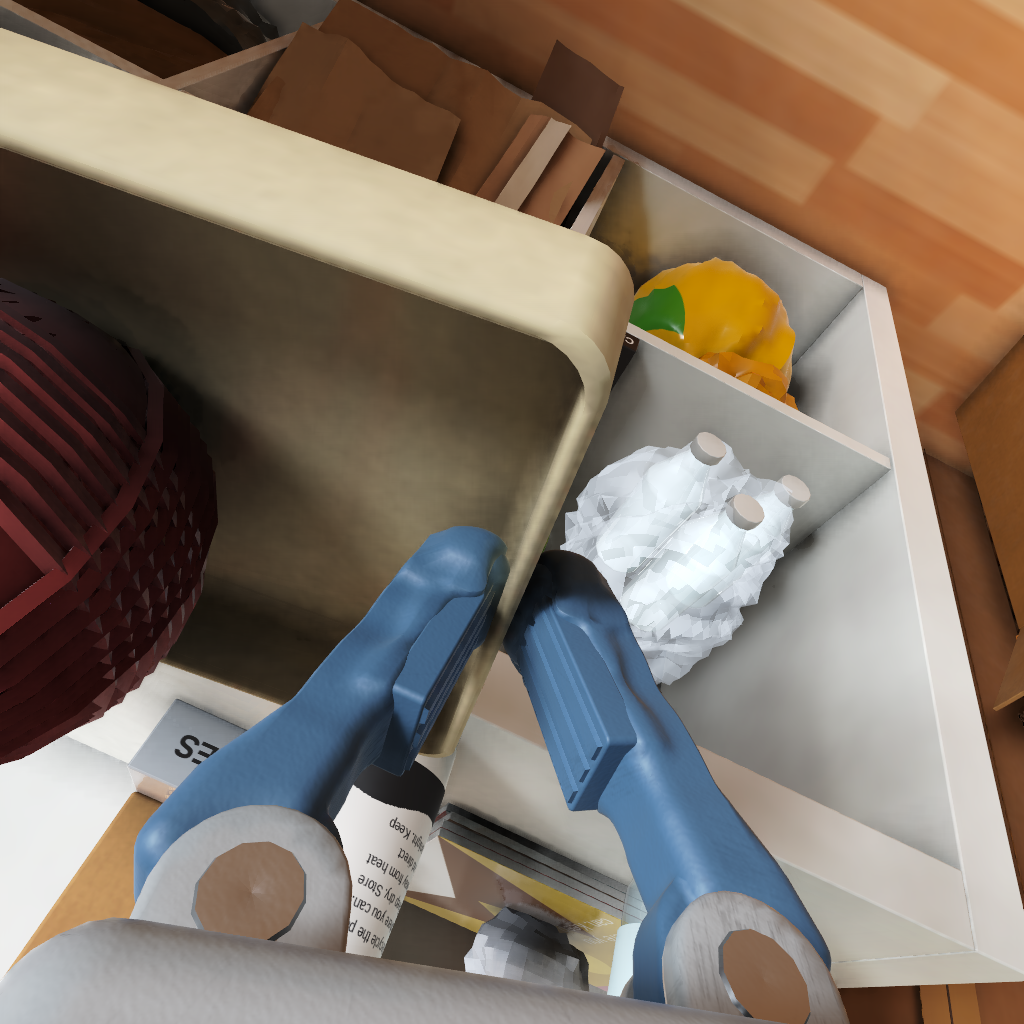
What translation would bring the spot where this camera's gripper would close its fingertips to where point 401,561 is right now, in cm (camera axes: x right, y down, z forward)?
(-2.4, -0.3, 2.0)

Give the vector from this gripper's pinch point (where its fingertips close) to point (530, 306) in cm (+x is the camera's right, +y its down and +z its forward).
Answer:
(0.3, -3.5, -5.5)

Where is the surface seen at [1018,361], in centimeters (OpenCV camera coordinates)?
(64.2, -19.1, 81.3)

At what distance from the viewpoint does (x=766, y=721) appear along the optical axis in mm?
571

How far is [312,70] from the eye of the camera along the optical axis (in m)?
0.619

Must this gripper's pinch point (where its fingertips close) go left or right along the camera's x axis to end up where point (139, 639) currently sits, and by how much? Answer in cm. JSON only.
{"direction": "left", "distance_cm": 5.7}

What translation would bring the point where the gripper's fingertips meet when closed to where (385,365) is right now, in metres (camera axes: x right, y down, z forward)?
(-0.020, -0.037, -0.018)

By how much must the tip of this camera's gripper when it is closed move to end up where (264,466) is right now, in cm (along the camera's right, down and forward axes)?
(-5.0, -2.3, 0.9)

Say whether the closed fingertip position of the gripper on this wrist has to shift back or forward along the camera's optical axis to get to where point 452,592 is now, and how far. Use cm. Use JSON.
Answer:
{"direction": "back", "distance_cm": 2.1}

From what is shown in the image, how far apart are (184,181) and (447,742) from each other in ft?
0.411

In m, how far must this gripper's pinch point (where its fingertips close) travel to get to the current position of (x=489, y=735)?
0.209

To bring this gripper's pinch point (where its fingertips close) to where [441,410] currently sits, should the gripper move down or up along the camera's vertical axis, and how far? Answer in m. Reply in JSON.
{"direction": "up", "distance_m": 0.031}

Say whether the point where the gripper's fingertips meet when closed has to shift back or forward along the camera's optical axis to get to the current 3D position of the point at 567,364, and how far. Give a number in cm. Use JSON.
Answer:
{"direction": "back", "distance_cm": 2.8}

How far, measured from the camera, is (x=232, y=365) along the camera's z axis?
11.3 centimetres

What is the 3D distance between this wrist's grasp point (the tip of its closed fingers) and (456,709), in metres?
0.045

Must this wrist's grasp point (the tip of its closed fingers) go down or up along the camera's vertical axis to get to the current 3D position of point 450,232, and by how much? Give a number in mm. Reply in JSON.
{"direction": "up", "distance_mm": 45}

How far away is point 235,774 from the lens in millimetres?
67

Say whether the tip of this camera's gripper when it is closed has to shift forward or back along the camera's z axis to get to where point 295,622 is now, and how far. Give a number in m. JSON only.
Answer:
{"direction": "forward", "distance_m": 0.052}

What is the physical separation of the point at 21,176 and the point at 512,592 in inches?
3.82

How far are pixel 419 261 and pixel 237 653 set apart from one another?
13.2cm
